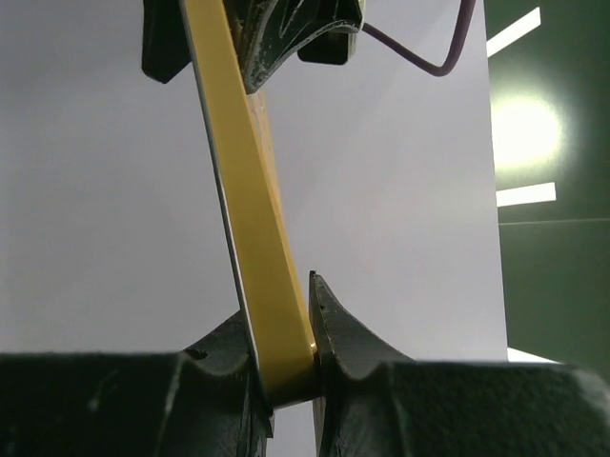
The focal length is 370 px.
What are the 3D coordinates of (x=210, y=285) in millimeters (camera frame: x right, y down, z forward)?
(-161, 91, 635)

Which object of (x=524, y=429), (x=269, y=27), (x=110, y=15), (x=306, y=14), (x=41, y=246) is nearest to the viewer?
(x=524, y=429)

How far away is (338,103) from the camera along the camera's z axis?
2.335 ft

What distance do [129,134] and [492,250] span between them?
74.6 cm

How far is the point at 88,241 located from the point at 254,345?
0.606 m

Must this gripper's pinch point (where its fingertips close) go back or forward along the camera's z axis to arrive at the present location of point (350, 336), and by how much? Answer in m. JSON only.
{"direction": "back", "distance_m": 0.062}

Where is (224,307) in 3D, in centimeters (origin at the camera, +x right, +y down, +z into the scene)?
(-13.8, 13.1, 64.0)

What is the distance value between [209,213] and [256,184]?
0.571 metres

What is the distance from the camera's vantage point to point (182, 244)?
2.054ft

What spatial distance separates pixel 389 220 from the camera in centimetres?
73.3

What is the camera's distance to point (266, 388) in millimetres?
73

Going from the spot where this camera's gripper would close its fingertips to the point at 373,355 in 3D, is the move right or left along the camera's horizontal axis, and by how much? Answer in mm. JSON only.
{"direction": "right", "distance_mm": 17}

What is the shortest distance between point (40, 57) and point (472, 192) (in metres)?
0.823

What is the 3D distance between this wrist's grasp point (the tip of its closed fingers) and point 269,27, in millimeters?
108

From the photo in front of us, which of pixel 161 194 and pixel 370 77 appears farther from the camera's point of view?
pixel 370 77

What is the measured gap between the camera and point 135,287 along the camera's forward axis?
0.603 m

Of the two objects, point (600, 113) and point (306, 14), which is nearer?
point (306, 14)

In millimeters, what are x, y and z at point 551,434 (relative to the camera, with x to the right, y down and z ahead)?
(20, 17, 30)

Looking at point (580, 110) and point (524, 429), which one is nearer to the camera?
point (524, 429)

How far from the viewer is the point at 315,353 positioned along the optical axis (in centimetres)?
8.2

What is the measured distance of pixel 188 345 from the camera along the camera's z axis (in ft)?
2.038

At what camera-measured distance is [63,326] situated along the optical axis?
1.875 ft

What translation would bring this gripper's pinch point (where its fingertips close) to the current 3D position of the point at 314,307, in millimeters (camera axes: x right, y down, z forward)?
(6, 2, -40)

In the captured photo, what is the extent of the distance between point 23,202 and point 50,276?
0.121 meters

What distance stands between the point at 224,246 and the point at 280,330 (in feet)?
1.904

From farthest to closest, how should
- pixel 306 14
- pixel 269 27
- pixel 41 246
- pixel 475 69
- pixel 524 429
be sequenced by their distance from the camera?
pixel 475 69 > pixel 41 246 > pixel 306 14 > pixel 269 27 > pixel 524 429

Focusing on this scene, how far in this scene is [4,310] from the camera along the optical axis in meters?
0.550
